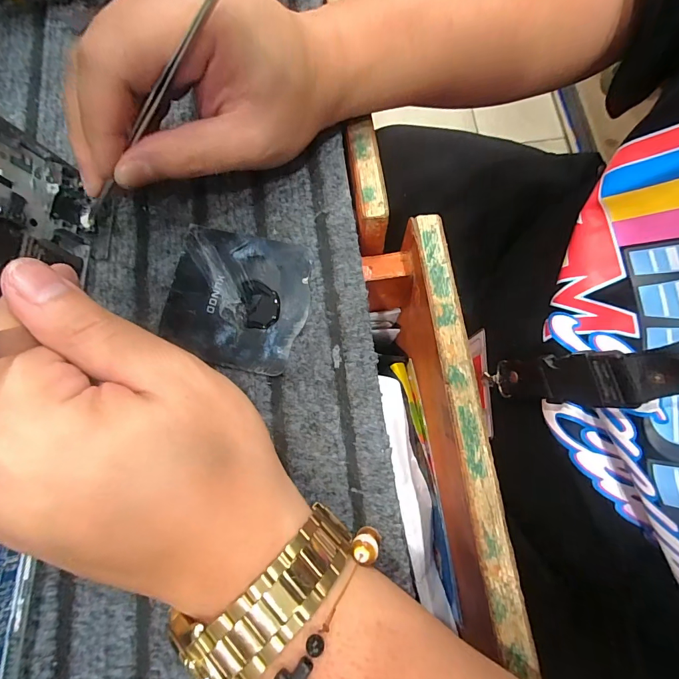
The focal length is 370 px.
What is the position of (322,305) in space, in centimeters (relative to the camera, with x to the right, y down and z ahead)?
(-1.0, -1.9, 21.2)

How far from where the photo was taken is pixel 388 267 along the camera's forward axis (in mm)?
245

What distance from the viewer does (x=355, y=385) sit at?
201 mm

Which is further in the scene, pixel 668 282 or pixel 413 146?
pixel 413 146

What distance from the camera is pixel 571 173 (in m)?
0.38

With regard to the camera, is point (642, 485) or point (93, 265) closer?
point (642, 485)

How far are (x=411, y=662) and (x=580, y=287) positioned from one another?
228mm

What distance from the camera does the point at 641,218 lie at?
22.3 cm

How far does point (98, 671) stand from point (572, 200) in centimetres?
47.9

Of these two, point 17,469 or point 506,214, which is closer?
point 17,469

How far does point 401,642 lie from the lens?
0.404 feet

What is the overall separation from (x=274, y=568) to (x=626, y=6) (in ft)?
1.14

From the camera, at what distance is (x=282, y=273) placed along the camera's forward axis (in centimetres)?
21.4

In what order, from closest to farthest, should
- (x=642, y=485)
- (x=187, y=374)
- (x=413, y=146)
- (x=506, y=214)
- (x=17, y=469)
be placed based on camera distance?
(x=17, y=469)
(x=187, y=374)
(x=642, y=485)
(x=506, y=214)
(x=413, y=146)

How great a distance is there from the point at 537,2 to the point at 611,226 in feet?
0.45

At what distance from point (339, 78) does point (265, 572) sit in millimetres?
233

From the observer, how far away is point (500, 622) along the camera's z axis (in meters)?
0.18

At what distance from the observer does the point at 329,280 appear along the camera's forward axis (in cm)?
21.6

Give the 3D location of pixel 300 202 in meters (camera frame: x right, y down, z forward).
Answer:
(-0.024, -0.084, 0.227)

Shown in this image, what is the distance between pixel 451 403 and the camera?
0.20m

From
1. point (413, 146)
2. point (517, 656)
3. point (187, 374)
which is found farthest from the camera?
point (413, 146)

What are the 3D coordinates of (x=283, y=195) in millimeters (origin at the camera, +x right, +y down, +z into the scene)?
(-34, -88, 229)

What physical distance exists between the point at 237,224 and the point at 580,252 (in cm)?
22.1
